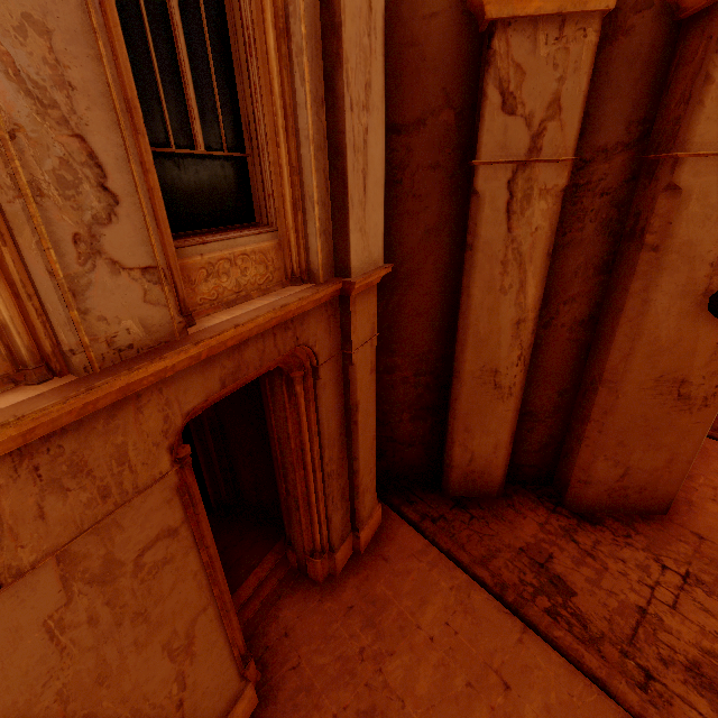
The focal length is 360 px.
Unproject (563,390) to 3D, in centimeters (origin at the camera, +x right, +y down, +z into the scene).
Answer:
(357, 56, 626)

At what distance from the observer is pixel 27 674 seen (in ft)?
6.80

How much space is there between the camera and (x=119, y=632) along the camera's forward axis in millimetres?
2539

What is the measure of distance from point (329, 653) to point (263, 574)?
1470 millimetres

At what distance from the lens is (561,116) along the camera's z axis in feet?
13.9

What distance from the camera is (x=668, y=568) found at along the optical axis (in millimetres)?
5652

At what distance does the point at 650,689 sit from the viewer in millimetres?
4328

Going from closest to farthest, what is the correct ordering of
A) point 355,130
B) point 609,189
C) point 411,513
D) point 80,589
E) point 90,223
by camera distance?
point 90,223, point 80,589, point 355,130, point 609,189, point 411,513

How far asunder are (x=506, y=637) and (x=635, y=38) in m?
7.63

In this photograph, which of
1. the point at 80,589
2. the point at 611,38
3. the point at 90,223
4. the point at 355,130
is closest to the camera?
the point at 90,223

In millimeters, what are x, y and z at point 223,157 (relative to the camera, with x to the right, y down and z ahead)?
(-1133, -1688, 3010)

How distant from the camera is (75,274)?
1885 millimetres

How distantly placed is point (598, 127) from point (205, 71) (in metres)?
4.67

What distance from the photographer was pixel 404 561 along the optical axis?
587 cm

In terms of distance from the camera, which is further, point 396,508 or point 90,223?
point 396,508

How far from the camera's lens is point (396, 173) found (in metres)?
4.98

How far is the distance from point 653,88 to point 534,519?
6.59 m

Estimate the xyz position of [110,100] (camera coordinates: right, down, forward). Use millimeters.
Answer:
(-1292, -1345, 1867)

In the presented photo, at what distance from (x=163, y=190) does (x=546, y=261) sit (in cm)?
470

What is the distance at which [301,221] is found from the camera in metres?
3.48

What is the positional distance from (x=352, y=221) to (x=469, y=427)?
4226 millimetres

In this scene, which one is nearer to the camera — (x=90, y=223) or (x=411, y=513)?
(x=90, y=223)

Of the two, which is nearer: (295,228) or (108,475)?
(108,475)
